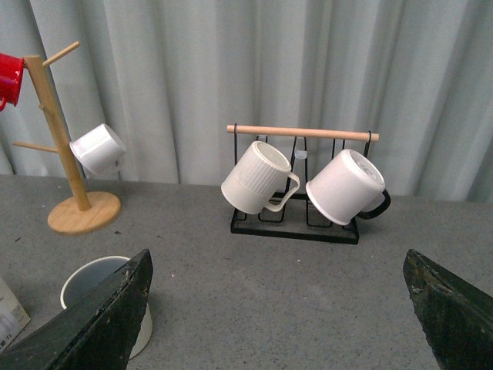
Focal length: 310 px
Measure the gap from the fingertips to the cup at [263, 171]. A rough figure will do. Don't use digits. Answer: Three hundred sixty-six millimetres.
